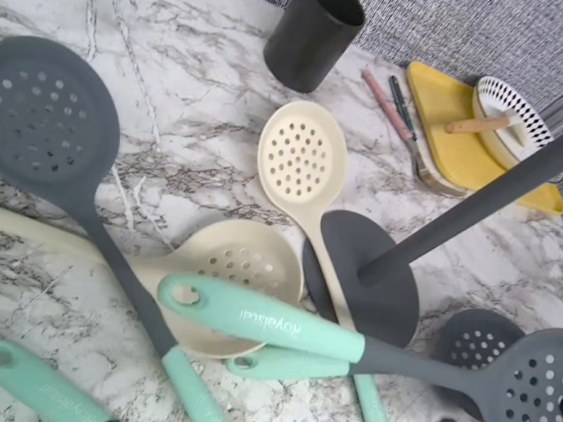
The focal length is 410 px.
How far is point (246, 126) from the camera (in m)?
0.42
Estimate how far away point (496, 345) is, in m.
0.41
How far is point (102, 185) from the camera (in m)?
0.31
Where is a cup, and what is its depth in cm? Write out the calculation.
Location: (324, 18)
Edges: (284, 12), (341, 54)
Size in the image = sqrt((341 - 284)^2 + (54 - 12)^2) = 71 px
Actual size: about 7.3 cm
Distance from the camera = focal length * actual size / size in the image = 410 * 7.3 / 71 = 42.2 cm
